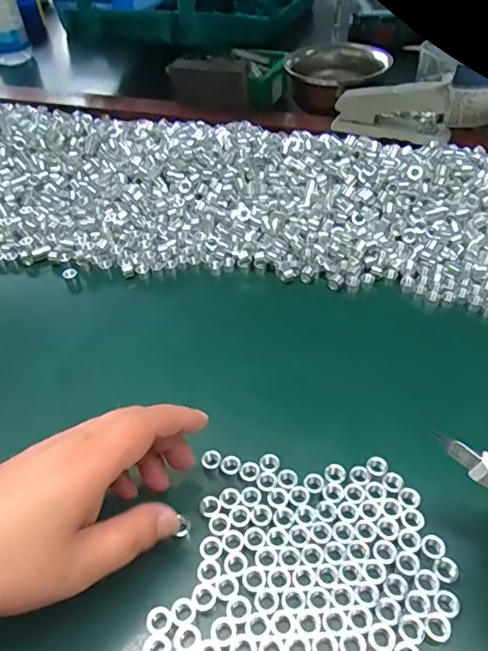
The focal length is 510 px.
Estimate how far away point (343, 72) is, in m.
0.599
